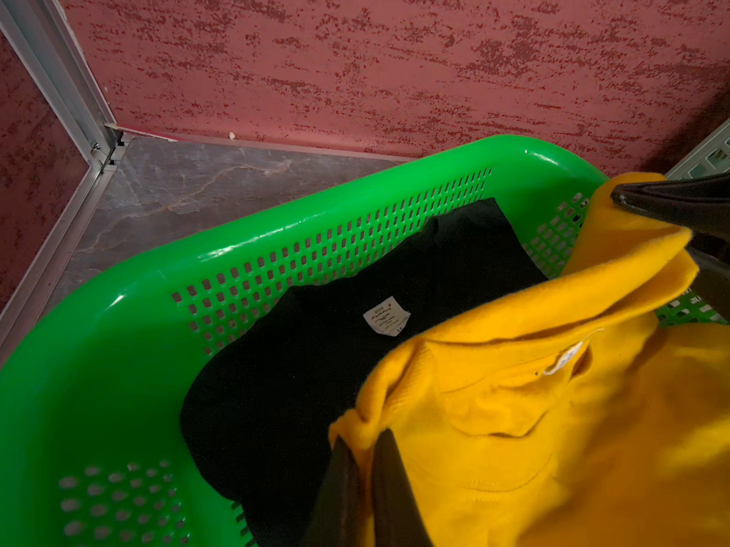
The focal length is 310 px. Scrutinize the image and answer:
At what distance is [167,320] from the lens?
154mm

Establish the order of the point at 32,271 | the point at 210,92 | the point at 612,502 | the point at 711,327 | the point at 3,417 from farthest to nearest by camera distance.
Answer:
the point at 210,92
the point at 32,271
the point at 711,327
the point at 612,502
the point at 3,417

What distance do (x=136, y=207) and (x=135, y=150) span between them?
78mm

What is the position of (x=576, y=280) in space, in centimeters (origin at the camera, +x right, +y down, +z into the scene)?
(8.6, 0.3, 12.5)

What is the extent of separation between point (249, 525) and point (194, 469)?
0.162 ft

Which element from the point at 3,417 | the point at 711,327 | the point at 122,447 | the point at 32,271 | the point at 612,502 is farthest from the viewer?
the point at 32,271

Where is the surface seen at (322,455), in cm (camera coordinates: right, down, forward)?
(-2.4, 9.5, 17.2)

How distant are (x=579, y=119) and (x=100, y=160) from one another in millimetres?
569

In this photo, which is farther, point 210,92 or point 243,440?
point 210,92

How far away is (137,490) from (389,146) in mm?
387

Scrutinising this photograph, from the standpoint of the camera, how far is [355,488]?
0.242ft

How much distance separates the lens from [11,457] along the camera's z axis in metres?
0.100

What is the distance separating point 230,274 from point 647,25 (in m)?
0.451

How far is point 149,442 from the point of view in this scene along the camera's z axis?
0.510 feet

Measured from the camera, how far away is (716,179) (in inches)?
6.49

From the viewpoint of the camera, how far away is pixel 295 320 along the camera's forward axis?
0.202 metres

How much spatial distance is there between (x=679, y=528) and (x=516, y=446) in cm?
8.5

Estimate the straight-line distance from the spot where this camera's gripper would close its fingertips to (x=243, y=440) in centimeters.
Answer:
10.7

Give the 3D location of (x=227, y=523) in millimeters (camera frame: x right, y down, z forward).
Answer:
(-76, 129, 170)

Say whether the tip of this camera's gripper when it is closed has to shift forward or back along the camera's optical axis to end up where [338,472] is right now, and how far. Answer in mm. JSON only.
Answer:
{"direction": "back", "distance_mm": 21}

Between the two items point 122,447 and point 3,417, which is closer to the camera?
point 3,417

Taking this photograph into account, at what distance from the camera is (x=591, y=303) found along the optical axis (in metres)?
0.136

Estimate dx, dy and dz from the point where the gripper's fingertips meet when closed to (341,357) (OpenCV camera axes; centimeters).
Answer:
(-1.6, 0.3, 11.3)

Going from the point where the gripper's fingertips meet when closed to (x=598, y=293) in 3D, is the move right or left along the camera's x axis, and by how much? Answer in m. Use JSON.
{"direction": "right", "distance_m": 0.102}

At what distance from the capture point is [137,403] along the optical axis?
0.498 feet

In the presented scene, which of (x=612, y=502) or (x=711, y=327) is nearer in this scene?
(x=612, y=502)

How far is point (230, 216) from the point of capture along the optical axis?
0.947ft
